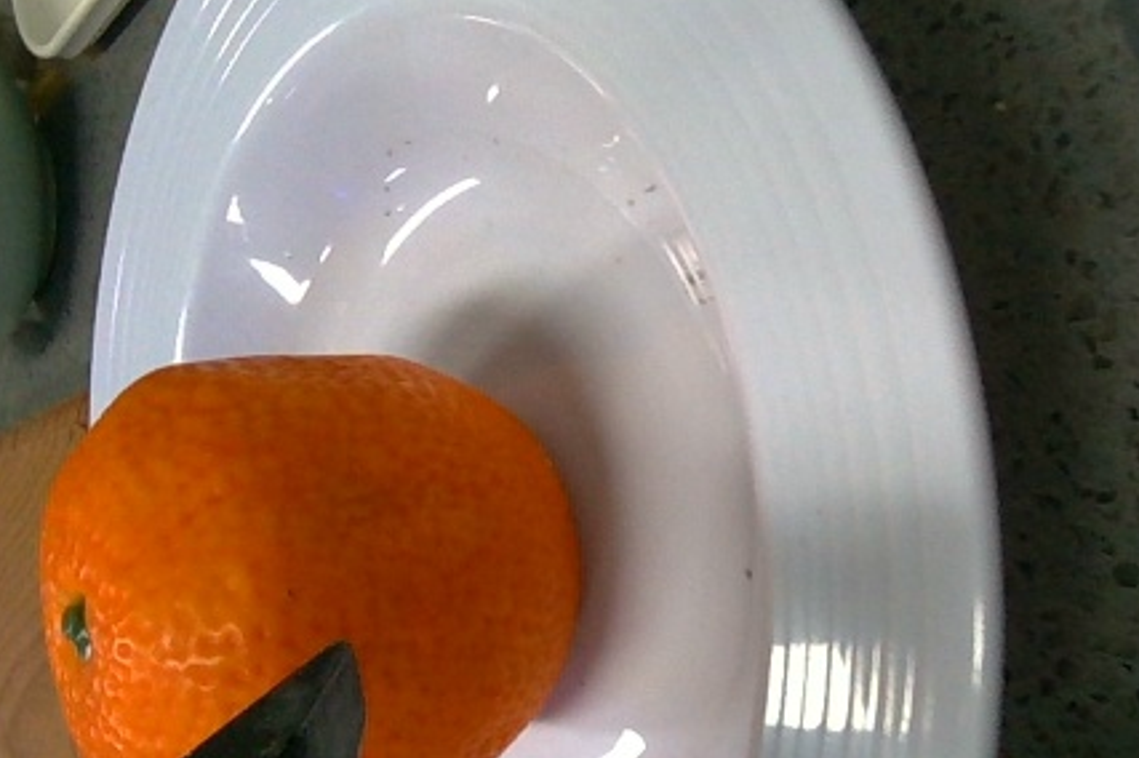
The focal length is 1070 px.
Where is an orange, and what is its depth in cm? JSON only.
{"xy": [316, 577], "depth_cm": 12.6}
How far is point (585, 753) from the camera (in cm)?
16.7
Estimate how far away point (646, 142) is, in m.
0.120
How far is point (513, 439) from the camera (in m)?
0.160
